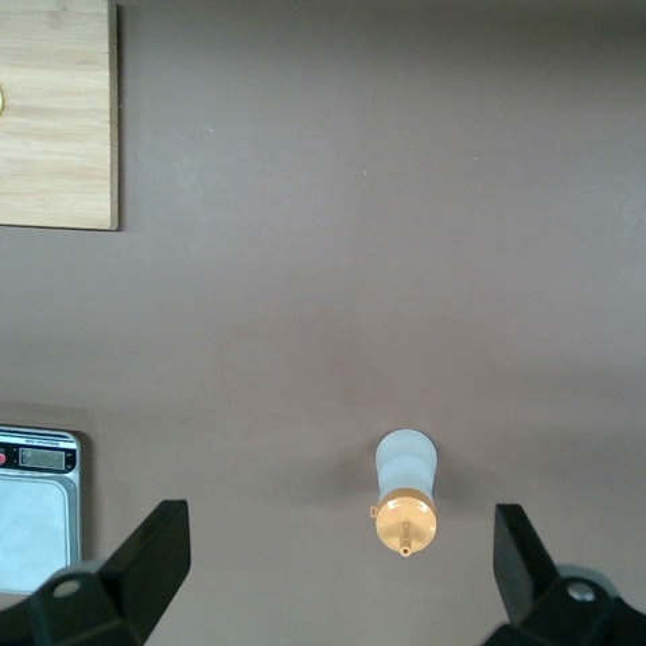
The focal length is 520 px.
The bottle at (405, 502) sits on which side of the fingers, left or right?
Right
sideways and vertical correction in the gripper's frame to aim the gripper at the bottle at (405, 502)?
Right: 1.4 inches, then down: 5.0 inches
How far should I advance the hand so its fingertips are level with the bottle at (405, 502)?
About 10.8 inches
